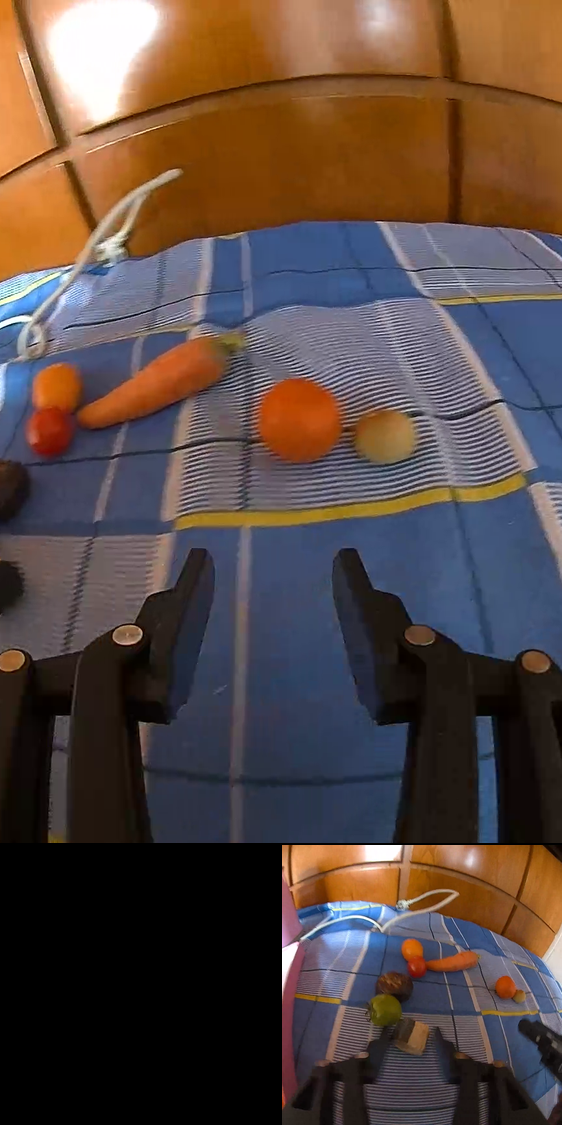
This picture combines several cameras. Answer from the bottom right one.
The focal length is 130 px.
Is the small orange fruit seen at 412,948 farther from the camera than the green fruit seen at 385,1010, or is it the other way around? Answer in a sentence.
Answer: Of the small orange fruit seen at 412,948 and the green fruit seen at 385,1010, the one farther from the camera is the small orange fruit.
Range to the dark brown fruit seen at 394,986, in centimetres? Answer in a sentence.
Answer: The z-distance from the camera to the dark brown fruit seen at 394,986 is 13.9 centimetres.
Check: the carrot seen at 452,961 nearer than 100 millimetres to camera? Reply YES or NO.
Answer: NO
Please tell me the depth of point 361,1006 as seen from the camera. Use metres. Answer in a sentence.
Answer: Point 361,1006 appears at a camera distance of 0.135 metres.
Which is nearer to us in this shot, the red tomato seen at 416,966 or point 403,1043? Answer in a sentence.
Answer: Of the red tomato seen at 416,966 and point 403,1043, the one in front from the camera's view is point 403,1043.
